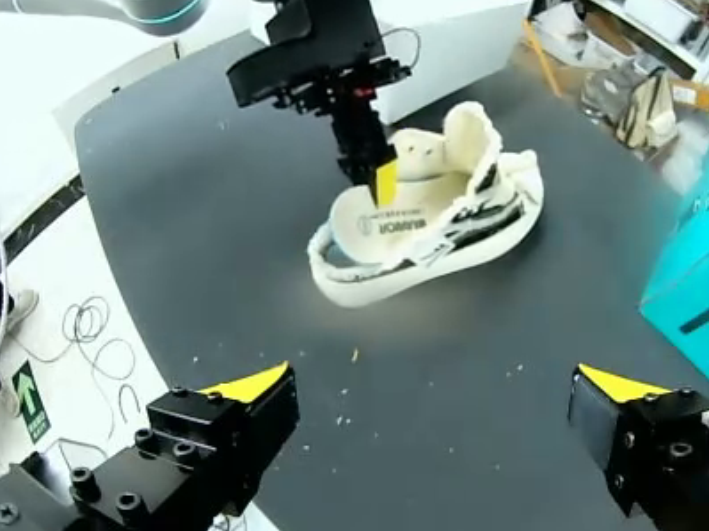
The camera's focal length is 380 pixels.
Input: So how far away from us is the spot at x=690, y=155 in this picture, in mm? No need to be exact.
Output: 1222mm
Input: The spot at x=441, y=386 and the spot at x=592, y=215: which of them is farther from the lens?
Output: The spot at x=592, y=215
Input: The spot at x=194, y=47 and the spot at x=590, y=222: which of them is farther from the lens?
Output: The spot at x=194, y=47
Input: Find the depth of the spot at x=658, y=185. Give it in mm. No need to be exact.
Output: 431mm
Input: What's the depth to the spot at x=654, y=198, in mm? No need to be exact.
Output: 418mm
